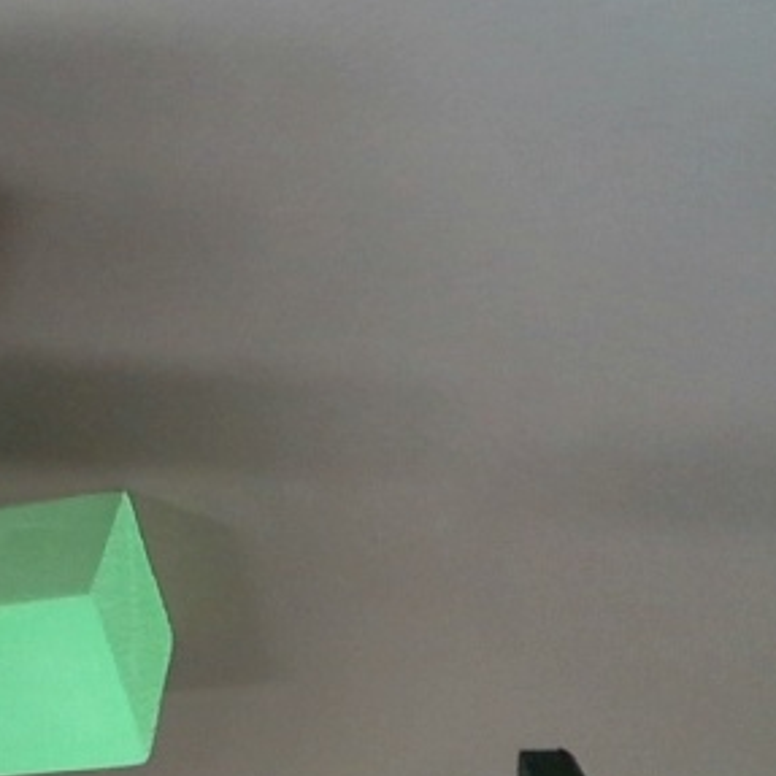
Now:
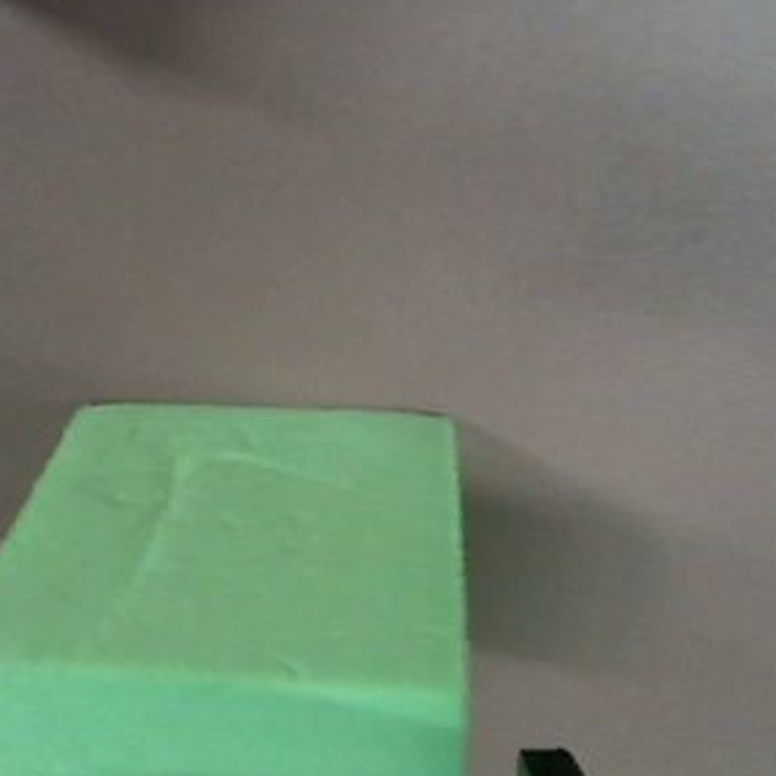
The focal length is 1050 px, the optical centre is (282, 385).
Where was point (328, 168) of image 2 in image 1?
[39, 388]
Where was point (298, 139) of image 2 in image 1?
[22, 377]
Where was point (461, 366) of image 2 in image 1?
[123, 465]
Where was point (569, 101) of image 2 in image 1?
[131, 344]
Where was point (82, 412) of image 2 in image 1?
out of view
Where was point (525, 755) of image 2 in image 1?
on the gripper
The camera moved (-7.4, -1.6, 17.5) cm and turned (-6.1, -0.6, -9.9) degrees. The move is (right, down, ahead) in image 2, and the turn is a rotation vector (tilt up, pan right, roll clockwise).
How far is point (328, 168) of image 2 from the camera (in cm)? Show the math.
In image 1: (39, 388)
Lens distortion: small
Corrected for the turn = (39, 388) rotated by (6.1, 0.6, 9.9) degrees = (62, 235)
Shift in x = 62 - 328 = -266 px
Pixels from centre = 62 - 282 = -220 px
Depth = (focal length × move right - pixels from centre × move ahead) / shift = (1050 × (-7.4) - (-220) × 17.5) / (-266) = (-7770 - (-3850)) / (-266) = -3920 / (-266) = 14.7 cm
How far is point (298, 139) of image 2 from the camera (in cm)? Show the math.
In image 1: (22, 377)
Lens distortion: small
Corrected for the turn = (22, 377) rotated by (6.1, 0.6, 9.9) degrees = (46, 221)
Shift in x = 46 - 298 = -252 px
Pixels from centre = 46 - 282 = -236 px
Depth = (focal length × move right - pixels from centre × move ahead) / shift = (1050 × (-7.4) - (-236) × 17.5) / (-252) = (-7770 - (-4130)) / (-252) = -3640 / (-252) = 14.4 cm
